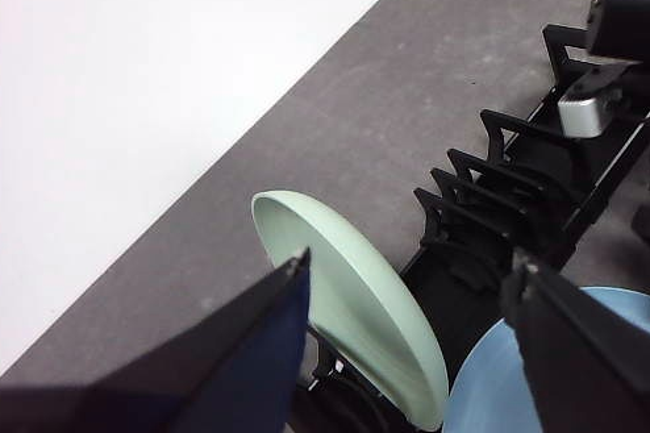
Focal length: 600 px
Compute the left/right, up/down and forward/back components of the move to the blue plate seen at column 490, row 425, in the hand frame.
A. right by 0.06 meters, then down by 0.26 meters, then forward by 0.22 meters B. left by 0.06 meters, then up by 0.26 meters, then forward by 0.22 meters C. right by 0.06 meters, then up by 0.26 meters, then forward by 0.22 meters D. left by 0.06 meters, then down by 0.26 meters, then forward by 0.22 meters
A.
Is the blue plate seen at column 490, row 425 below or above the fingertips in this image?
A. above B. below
B.
